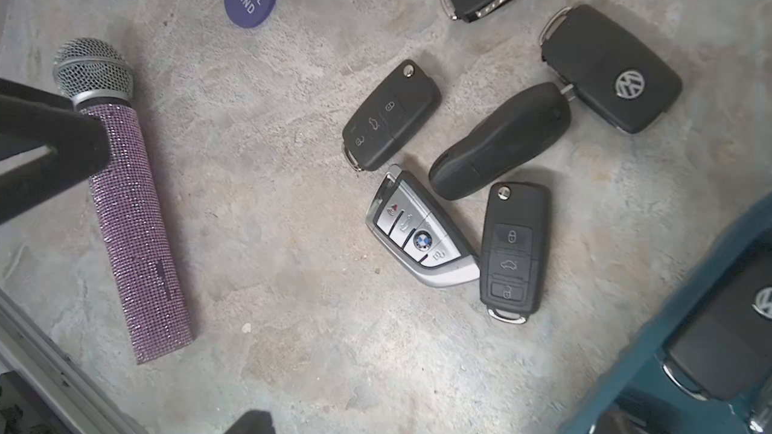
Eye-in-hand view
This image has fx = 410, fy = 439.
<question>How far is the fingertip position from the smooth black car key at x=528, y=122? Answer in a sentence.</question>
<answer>The distance separating the smooth black car key at x=528, y=122 from the fingertips is 148 millimetres.</answer>
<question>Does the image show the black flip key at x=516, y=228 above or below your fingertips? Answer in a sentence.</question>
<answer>The black flip key at x=516, y=228 appears above the fingertips in the image.</answer>
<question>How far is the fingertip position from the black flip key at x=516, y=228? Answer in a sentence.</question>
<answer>The distance separating the black flip key at x=516, y=228 from the fingertips is 131 millimetres.</answer>
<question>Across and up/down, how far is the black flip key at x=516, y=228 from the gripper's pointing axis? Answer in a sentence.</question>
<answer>The sideways and vertical offset from the gripper's axis to the black flip key at x=516, y=228 is 44 millimetres to the right and 22 millimetres down.</answer>
